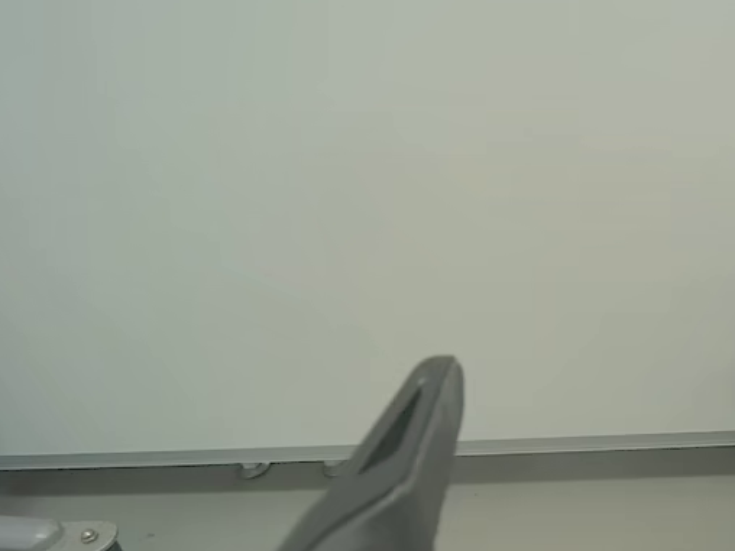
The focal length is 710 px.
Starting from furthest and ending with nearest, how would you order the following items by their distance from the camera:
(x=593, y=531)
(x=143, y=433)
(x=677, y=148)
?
(x=143, y=433), (x=593, y=531), (x=677, y=148)

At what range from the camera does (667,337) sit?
0.61 metres

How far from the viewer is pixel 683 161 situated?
54.6cm

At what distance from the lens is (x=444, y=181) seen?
0.61 m

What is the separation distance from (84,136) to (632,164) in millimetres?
462

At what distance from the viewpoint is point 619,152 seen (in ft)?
1.84

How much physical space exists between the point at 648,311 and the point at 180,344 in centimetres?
45.5

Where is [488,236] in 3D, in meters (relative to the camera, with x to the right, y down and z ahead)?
(0.105, -0.035, 0.623)

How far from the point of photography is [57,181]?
28.05 inches

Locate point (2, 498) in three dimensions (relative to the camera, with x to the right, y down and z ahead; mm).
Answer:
(-399, 253, 912)

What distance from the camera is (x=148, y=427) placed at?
2.686 feet

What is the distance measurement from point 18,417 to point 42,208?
0.25m

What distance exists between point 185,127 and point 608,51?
1.164 feet

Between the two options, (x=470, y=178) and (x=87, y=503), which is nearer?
(x=470, y=178)

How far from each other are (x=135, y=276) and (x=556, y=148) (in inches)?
16.16

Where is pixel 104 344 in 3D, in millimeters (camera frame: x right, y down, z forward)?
(-247, 70, 784)

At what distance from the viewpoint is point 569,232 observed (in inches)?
23.63

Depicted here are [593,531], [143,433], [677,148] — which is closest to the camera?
[677,148]

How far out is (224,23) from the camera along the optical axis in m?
0.61

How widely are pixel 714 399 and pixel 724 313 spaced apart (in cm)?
9.7

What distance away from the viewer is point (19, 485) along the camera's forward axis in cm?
92.7

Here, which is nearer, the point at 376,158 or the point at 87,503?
the point at 376,158

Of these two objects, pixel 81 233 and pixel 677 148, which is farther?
pixel 81 233
